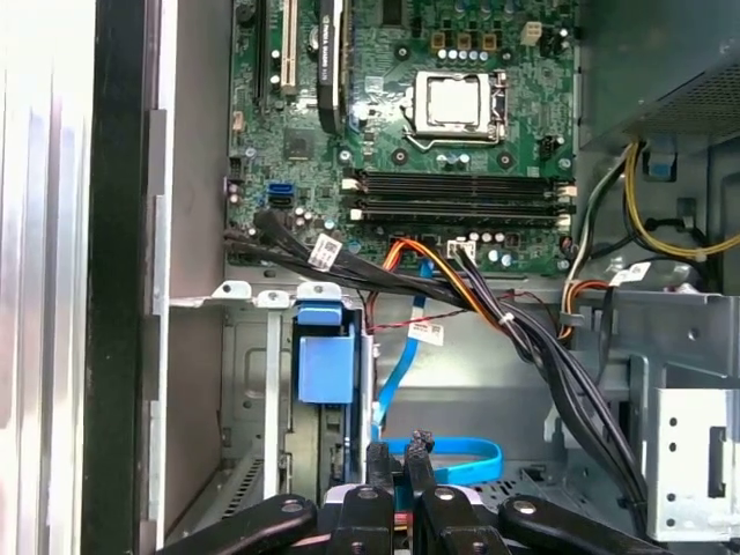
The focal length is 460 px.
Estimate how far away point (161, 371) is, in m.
0.169
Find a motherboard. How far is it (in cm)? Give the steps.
Pixel: (391, 120)
Edges: (231, 131), (573, 138)
Span in the image = √((573 - 231)² + (138 - 131)²) = 342 px
Actual span ≈ 24.2 cm
Depth = focal length × actual span / span in the image = 460 × 24.2 / 342 = 32.5 cm
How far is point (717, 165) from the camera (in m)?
0.330
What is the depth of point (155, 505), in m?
0.168
